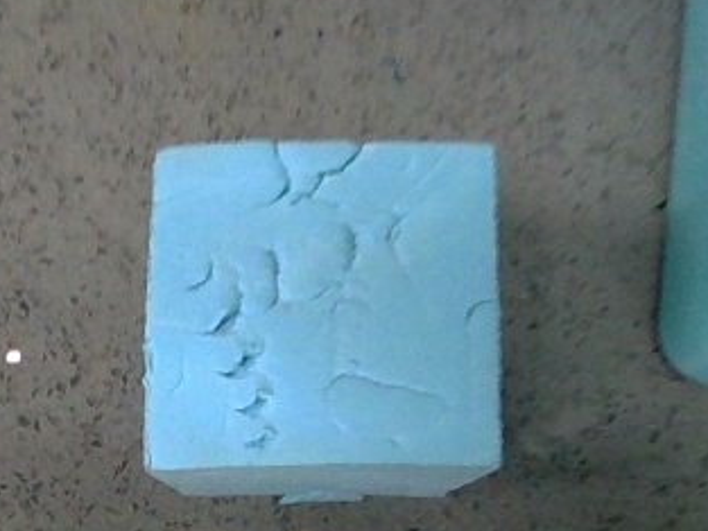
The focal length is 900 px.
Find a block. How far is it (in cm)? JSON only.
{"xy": [326, 315], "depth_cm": 14.9}
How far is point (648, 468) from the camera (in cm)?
19.8
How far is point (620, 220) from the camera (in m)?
0.21
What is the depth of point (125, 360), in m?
0.21
